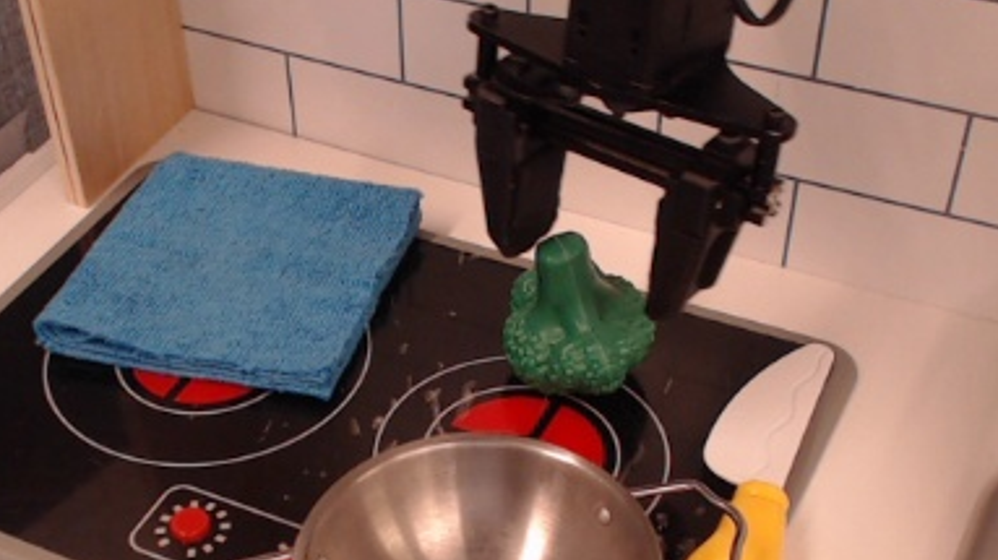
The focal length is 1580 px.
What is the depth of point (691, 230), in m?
0.429
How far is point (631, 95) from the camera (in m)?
0.423
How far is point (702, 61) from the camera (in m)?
0.439
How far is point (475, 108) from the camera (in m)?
0.468
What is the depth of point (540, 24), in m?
0.451
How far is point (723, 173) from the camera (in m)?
0.420
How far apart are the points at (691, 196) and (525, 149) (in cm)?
6.1
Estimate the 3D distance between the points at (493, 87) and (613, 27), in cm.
4.8
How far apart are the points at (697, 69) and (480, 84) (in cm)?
6.2
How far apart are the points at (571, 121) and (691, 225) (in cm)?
4.9
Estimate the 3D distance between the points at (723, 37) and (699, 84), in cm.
2.5
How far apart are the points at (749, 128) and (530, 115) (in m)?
0.072
